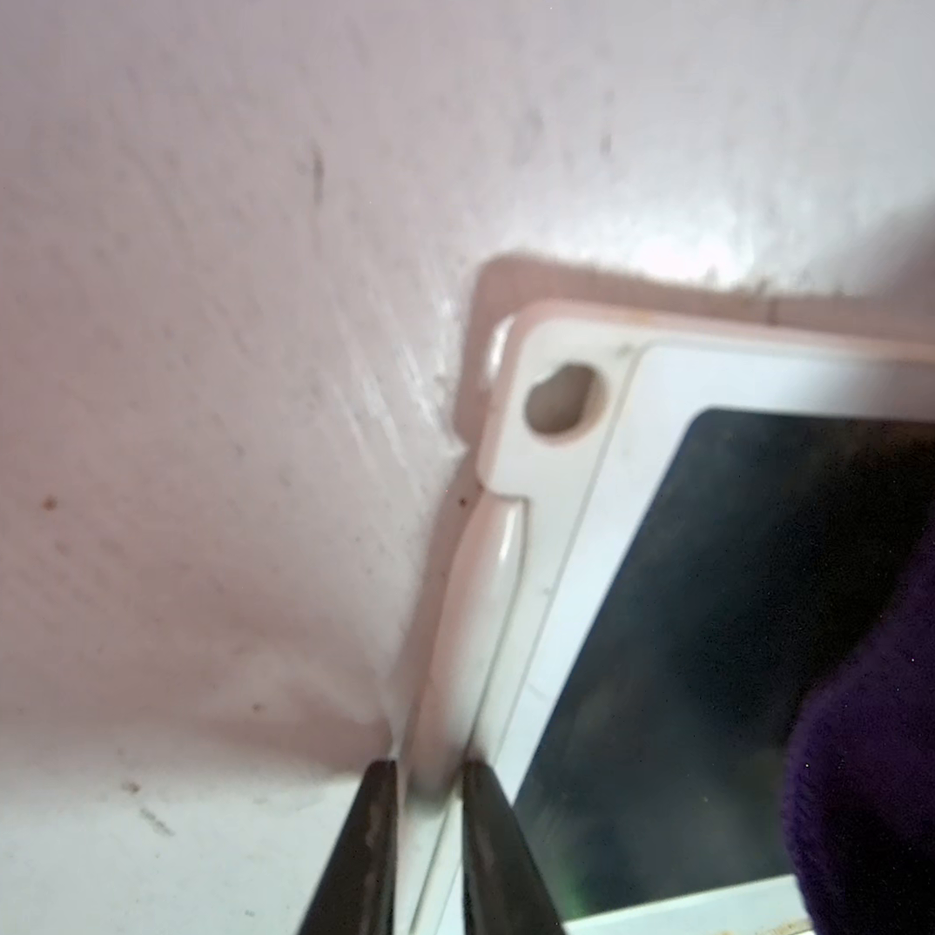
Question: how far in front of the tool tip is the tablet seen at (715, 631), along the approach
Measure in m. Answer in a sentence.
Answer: Along the gripper's pointing direction, the tablet seen at (715, 631) lies ahead of the fingertips by 0.007 m.

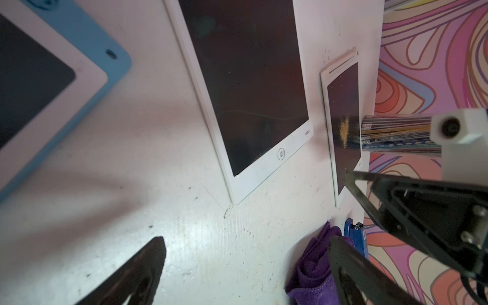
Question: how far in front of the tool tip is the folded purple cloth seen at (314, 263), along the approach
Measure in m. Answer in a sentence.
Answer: Along the gripper's pointing direction, the folded purple cloth seen at (314, 263) lies ahead of the fingertips by 0.094 m.

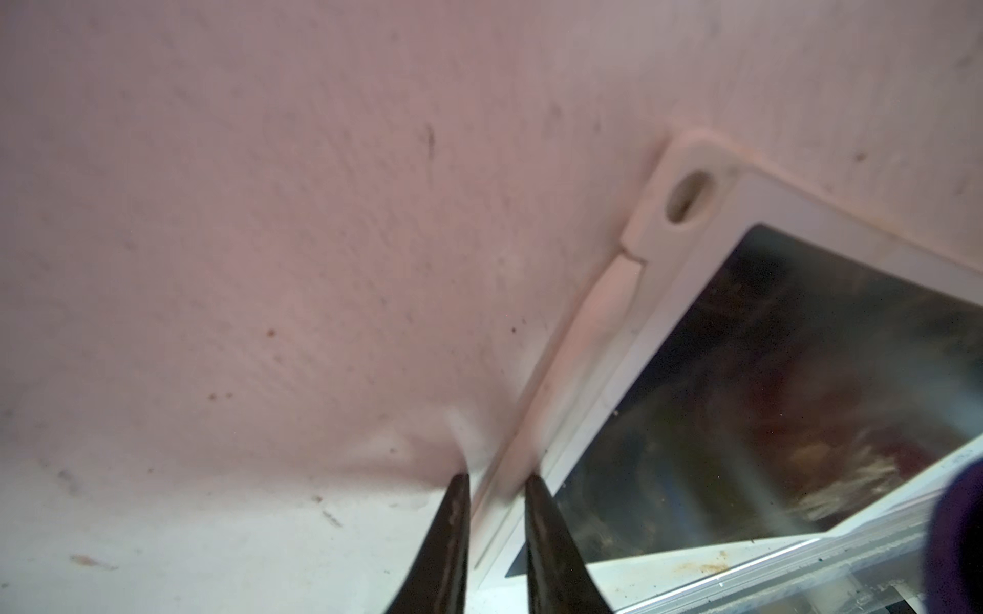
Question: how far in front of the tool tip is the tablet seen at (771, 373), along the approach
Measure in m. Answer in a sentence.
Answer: Along the gripper's pointing direction, the tablet seen at (771, 373) lies ahead of the fingertips by 0.010 m.

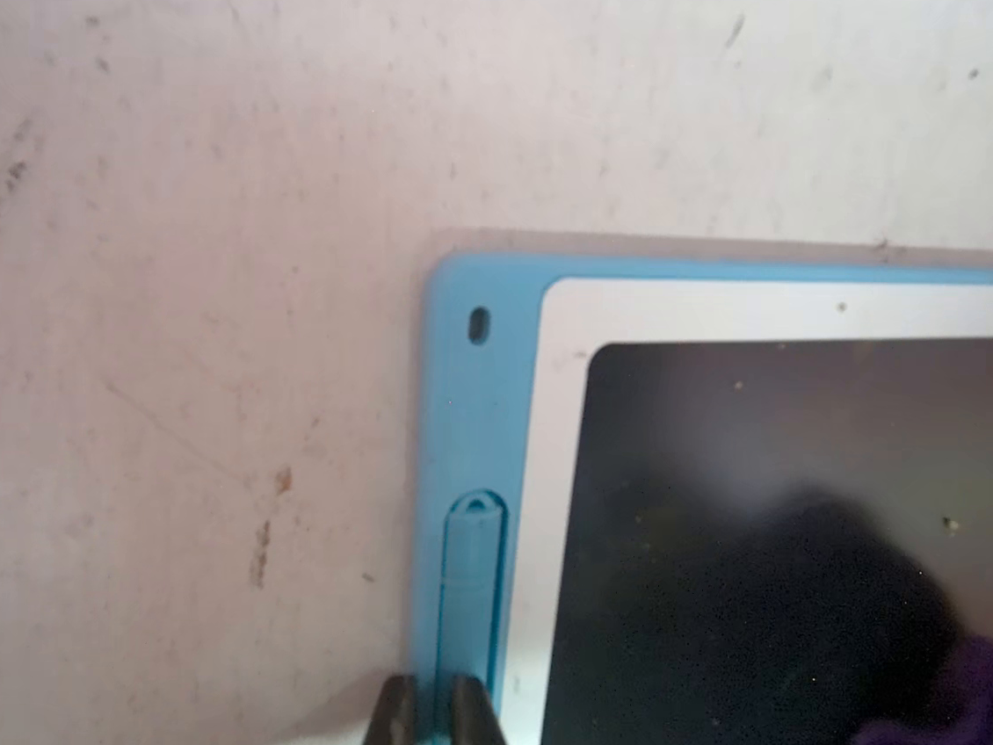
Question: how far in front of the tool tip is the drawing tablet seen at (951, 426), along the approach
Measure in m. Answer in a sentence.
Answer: Along the gripper's pointing direction, the drawing tablet seen at (951, 426) lies ahead of the fingertips by 0.028 m.

